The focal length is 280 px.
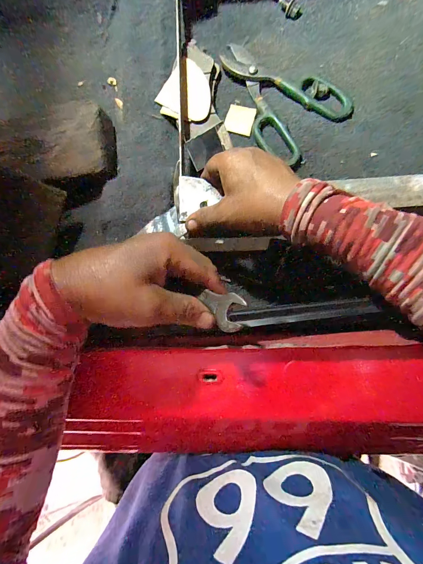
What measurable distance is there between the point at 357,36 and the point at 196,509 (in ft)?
1.983

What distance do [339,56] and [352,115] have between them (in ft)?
0.309

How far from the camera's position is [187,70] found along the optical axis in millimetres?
385

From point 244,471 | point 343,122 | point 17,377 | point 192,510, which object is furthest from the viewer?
point 343,122

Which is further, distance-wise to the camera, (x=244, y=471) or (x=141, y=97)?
(x=141, y=97)

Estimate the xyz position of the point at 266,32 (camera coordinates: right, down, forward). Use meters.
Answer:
(0.083, -0.381, 0.424)

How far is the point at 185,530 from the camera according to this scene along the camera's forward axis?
0.199 m

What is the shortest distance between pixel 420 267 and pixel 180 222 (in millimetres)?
225

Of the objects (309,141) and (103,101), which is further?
(103,101)

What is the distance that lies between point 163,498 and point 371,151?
46.4 cm

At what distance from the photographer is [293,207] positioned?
22.0 centimetres

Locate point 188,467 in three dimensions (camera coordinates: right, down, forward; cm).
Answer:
(-2.3, 18.5, 27.7)

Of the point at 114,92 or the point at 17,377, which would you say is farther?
the point at 114,92

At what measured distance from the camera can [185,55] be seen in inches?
15.53

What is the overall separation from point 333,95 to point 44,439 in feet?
1.653

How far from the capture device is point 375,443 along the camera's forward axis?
0.274m

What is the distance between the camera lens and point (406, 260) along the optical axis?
0.193m

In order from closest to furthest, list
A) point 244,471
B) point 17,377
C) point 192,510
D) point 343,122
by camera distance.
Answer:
point 17,377 < point 192,510 < point 244,471 < point 343,122

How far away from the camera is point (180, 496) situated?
0.770 ft

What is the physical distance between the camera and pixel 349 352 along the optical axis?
0.972ft

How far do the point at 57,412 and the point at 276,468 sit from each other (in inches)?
7.58

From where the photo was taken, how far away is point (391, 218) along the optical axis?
20.0 centimetres

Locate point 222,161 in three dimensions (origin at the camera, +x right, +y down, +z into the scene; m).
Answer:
(0.010, -0.115, 0.267)
